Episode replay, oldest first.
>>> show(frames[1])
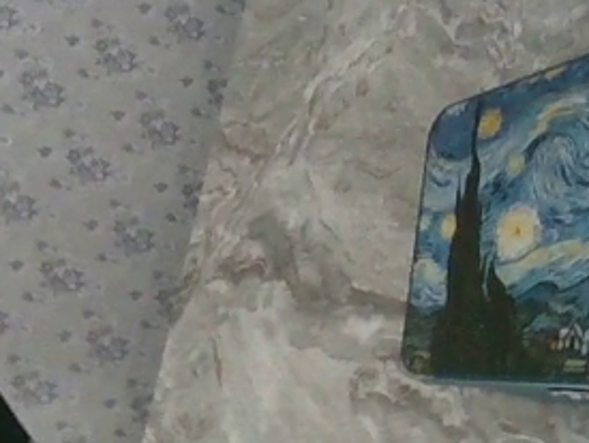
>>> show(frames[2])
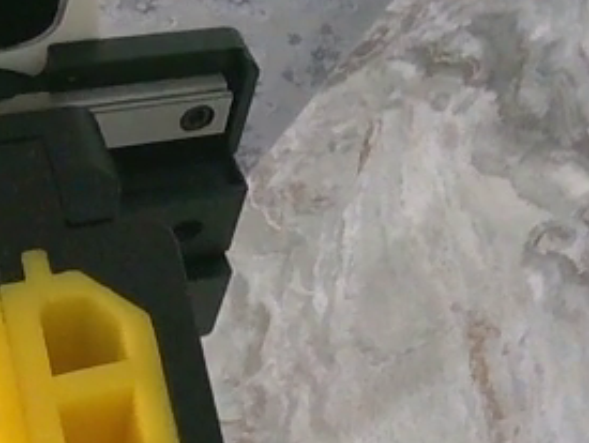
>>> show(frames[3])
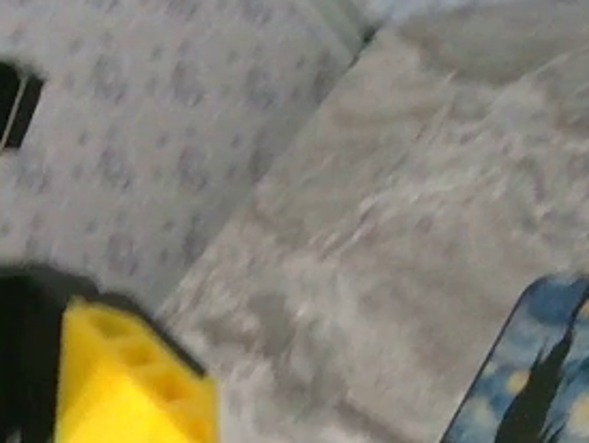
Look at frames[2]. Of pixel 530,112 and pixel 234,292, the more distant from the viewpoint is pixel 234,292.
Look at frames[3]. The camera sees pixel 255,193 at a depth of 81.2 cm.
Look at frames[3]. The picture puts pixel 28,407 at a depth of 18.9 cm.
